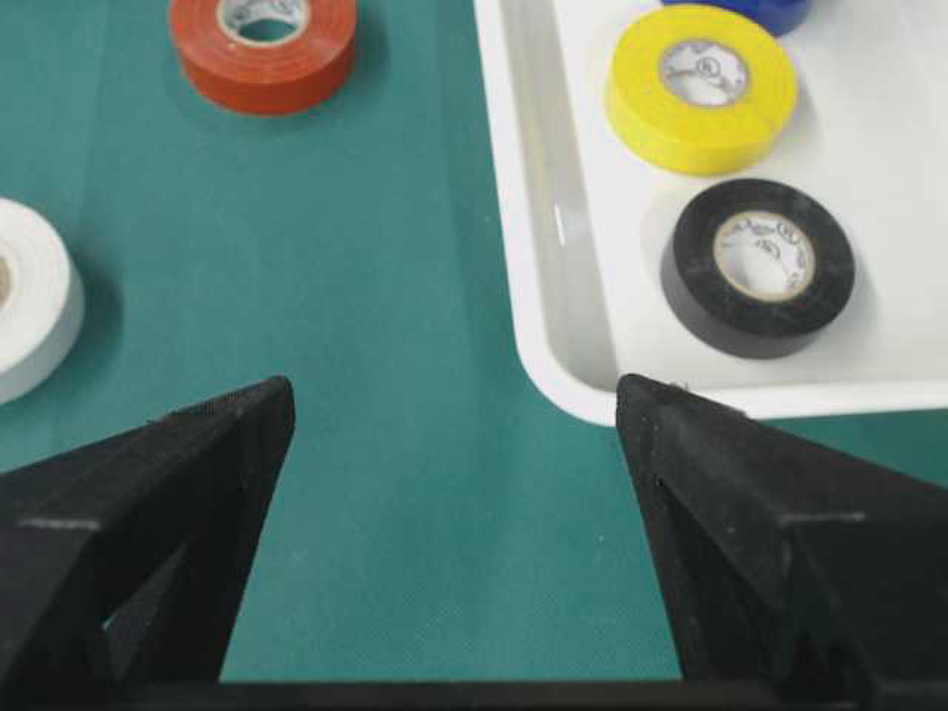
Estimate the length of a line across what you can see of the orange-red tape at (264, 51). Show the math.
Physical size ≈ 6.7 cm
Edges: (181, 57), (354, 57)
Size in pixels = 354 − 181 = 173 px
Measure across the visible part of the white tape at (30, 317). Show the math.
Physical size ≈ 5.9 cm
Edges: (42, 217), (42, 382)
Size in pixels = 382 − 217 = 165 px
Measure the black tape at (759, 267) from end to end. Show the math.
Physical size ≈ 6.5 cm
Edges: (691, 203), (819, 331)
Size in pixels = √((819 − 691)² + (331 − 203)²) = 181 px
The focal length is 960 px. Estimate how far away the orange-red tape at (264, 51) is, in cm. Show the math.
Depth = focal length × physical size / size in pixels = 960 × 6.7 / 173 = 37.2 cm
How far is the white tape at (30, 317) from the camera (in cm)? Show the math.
Depth = focal length × physical size / size in pixels = 960 × 5.9 / 165 = 34.3 cm
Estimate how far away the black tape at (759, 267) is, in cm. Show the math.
Depth = focal length × physical size / size in pixels = 960 × 6.5 / 181 = 34.5 cm
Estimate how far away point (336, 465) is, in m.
0.320
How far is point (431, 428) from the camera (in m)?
0.328
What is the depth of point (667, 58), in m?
0.384
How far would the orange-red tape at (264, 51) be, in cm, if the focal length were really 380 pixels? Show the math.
Depth = focal length × physical size / size in pixels = 380 × 6.7 / 173 = 14.7 cm
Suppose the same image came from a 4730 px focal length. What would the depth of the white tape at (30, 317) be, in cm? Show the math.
Depth = focal length × physical size / size in pixels = 4730 × 5.9 / 165 = 169.1 cm
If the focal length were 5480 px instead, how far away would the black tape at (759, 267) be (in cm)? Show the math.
Depth = focal length × physical size / size in pixels = 5480 × 6.5 / 181 = 196.8 cm
